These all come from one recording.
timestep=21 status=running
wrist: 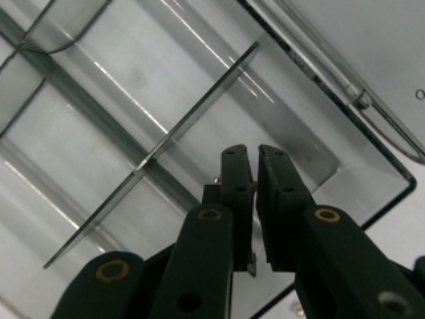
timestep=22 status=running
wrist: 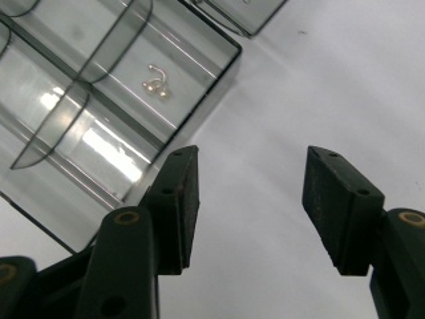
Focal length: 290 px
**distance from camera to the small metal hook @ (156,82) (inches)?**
Roughly 6.7 in

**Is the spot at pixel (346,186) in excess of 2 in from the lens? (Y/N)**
Y

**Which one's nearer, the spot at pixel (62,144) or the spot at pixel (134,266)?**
The spot at pixel (134,266)

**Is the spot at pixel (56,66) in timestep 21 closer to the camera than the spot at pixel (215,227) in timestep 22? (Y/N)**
Y

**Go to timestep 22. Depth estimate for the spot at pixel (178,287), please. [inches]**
Roughly 7.1 in

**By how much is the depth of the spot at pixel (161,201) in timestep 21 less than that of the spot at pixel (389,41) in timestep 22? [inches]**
1.0 in

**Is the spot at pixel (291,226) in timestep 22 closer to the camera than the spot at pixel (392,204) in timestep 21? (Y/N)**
N

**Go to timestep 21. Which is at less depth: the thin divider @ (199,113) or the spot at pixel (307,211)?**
The spot at pixel (307,211)

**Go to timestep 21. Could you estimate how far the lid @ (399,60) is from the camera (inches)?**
Roughly 4.4 in

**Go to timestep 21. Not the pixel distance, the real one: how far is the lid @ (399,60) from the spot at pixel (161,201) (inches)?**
Roughly 4.6 in

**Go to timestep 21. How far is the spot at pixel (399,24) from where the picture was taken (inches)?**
Roughly 4.3 in

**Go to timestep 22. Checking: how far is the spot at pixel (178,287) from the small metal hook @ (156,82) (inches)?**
Roughly 4.9 in

